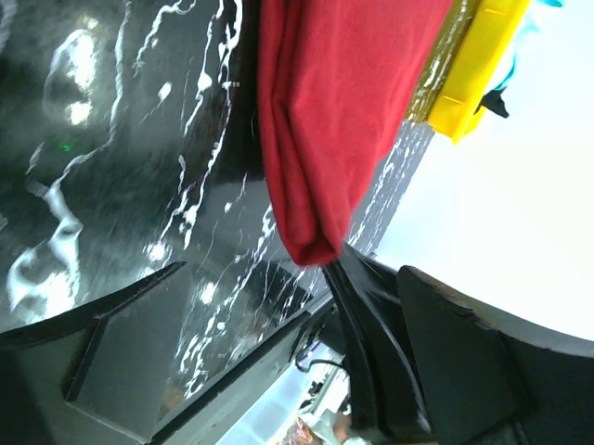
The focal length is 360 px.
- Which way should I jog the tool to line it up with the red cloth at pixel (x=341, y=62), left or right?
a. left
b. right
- b
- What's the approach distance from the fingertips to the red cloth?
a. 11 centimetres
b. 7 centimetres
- a
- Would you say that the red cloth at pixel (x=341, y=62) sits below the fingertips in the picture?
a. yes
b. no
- b
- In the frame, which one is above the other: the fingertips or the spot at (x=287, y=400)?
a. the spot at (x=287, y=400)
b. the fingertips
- b
